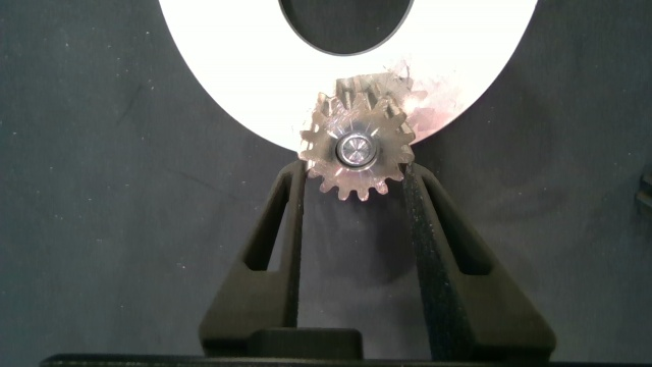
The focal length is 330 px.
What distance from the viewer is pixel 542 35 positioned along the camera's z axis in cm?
12.8

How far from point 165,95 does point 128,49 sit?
0.022m

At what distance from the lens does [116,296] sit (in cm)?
20.4

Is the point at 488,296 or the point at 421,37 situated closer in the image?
the point at 488,296

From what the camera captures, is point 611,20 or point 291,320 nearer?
point 291,320

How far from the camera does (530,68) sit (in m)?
0.134

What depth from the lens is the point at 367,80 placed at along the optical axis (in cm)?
12.8

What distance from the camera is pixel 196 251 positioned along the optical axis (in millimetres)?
184

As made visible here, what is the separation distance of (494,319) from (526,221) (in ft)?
0.414

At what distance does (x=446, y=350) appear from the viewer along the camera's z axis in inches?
3.16

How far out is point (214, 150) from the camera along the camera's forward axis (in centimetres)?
15.5

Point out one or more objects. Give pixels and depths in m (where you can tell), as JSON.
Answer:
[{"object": "white ring plate", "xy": [234, 71]}, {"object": "smaller gear", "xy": [357, 148], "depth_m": 0.115}]

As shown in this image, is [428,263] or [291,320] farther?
[428,263]

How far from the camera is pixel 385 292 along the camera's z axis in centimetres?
19.8

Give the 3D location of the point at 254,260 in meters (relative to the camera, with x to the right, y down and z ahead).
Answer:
(-0.018, 0.020, 0.083)

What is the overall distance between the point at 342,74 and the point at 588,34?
0.319 ft

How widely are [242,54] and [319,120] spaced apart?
0.043m

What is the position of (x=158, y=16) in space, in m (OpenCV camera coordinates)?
(-0.065, -0.065, 0.127)
